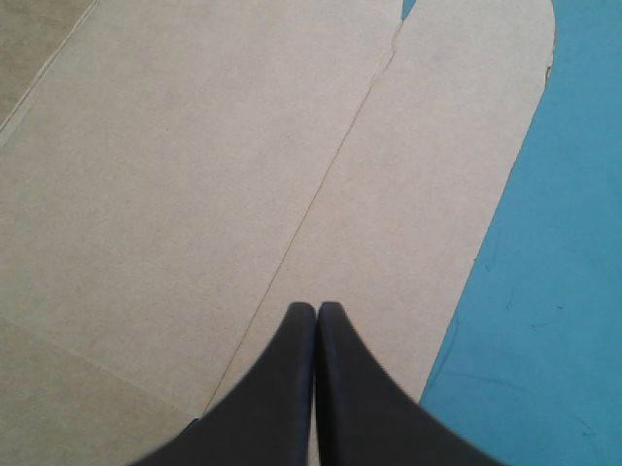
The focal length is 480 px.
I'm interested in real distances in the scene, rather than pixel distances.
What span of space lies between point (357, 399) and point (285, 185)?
213 mm

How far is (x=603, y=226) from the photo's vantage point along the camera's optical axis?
279mm

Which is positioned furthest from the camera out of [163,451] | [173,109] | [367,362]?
[173,109]

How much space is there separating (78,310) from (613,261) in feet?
0.977

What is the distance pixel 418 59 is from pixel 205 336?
8.44 inches

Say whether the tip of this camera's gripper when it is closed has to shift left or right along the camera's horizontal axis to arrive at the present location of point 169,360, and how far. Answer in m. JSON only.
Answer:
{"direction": "left", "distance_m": 0.076}

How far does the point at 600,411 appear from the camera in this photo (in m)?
0.252

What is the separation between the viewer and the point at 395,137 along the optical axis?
294mm

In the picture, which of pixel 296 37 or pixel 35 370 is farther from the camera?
pixel 296 37

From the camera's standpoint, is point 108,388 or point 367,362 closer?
point 367,362

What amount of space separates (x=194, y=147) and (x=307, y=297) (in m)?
0.113

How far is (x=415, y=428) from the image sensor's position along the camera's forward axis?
2.71 inches

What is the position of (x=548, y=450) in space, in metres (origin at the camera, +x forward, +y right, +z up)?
(0.247, 0.122, -0.123)

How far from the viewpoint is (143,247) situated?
27.2cm

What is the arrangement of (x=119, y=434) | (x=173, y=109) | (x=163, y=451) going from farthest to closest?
(x=173, y=109) > (x=119, y=434) > (x=163, y=451)

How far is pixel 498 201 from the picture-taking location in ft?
0.930

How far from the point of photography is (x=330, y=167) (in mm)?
288

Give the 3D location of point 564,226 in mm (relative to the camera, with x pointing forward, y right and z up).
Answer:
(279, 147, -9)

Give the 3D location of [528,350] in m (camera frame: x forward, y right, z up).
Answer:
(0.260, 0.117, -0.076)

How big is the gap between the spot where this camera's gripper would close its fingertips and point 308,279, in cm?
14.7

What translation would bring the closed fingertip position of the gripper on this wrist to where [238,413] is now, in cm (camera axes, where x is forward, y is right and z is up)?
(-5.0, -1.2, 0.2)

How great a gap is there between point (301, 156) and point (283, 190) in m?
0.024

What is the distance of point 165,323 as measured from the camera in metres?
0.261

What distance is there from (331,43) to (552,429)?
0.840 ft

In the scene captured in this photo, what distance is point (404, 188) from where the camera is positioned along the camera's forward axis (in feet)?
0.934

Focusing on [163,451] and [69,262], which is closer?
[163,451]

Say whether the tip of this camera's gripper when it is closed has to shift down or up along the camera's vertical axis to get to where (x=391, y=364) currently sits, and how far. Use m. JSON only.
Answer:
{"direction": "down", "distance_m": 0.050}
